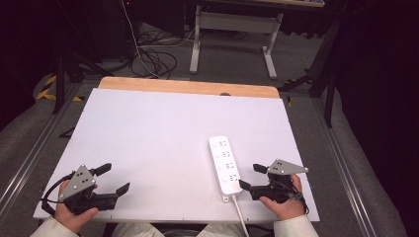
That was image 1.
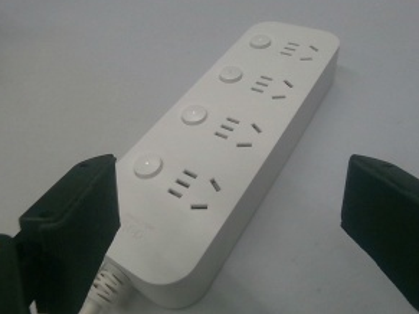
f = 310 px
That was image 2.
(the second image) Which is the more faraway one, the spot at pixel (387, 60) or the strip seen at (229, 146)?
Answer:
The spot at pixel (387, 60)
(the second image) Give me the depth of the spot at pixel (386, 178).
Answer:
3.3 inches
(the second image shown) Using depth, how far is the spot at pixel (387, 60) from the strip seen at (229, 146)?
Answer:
6.7 inches
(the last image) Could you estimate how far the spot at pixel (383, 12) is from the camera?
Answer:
11.7 inches
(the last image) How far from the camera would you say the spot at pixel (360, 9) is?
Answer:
12.0 inches
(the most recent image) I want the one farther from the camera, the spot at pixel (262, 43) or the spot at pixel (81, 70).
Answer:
The spot at pixel (81, 70)
